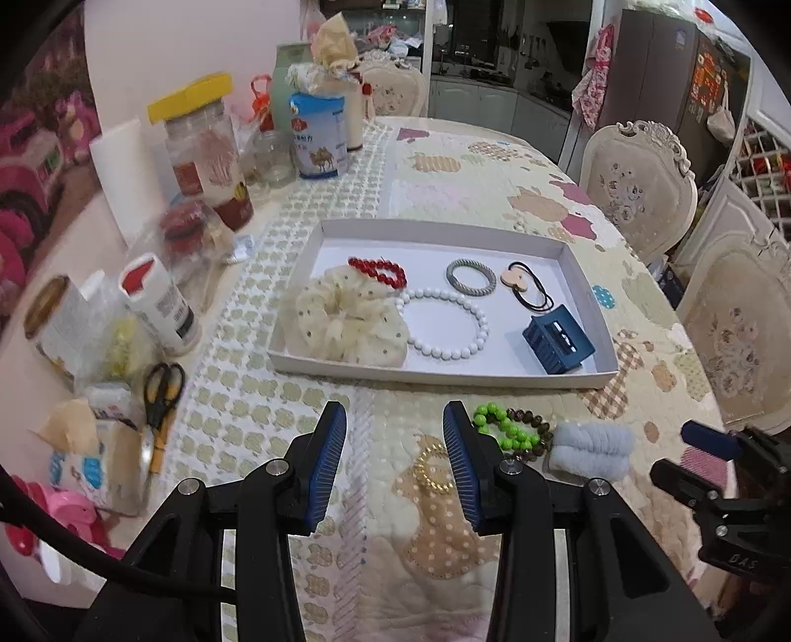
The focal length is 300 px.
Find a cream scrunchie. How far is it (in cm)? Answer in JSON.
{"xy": [351, 326], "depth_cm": 26.8}
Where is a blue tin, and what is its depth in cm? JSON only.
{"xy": [318, 136], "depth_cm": 43.8}
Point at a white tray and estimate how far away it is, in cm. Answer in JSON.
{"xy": [434, 228], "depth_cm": 37.2}
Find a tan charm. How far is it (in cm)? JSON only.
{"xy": [523, 286], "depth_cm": 33.8}
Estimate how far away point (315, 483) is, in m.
0.075
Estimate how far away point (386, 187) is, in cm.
48.7
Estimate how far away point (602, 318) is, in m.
0.281
